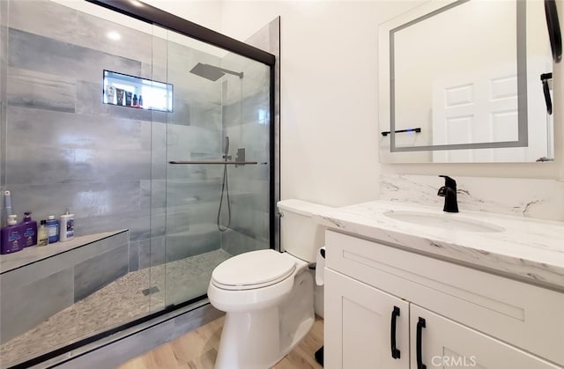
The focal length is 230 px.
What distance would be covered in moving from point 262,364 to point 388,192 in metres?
1.04

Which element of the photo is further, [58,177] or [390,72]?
[58,177]

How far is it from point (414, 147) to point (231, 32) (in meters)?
2.18

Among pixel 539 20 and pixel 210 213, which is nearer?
pixel 539 20

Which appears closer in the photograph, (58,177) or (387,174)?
(387,174)

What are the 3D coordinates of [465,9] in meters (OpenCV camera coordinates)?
(0.75, -0.71, 0.95)

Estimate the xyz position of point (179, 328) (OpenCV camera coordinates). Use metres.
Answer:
(-0.60, 0.84, 1.37)

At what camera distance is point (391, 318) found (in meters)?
0.67

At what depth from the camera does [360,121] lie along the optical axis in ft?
4.22

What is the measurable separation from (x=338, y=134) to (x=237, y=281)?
3.19ft

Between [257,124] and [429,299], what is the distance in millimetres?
1660

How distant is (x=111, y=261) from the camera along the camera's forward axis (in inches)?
72.6

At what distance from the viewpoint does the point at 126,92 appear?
6.23 feet

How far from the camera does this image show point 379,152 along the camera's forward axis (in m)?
1.20

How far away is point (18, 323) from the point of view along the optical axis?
1276 mm

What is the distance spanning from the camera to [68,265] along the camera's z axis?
1.57 metres

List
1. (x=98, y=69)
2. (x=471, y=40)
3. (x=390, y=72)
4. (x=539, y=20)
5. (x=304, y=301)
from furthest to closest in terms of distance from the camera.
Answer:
(x=98, y=69)
(x=304, y=301)
(x=390, y=72)
(x=471, y=40)
(x=539, y=20)

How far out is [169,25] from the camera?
1369 mm

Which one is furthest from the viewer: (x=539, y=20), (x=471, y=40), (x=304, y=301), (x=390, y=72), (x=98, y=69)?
(x=98, y=69)

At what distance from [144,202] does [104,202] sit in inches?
10.7

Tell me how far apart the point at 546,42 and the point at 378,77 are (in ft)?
1.89

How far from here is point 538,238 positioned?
23.2 inches

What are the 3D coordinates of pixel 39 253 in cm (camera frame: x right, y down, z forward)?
(-151, 43, 146)
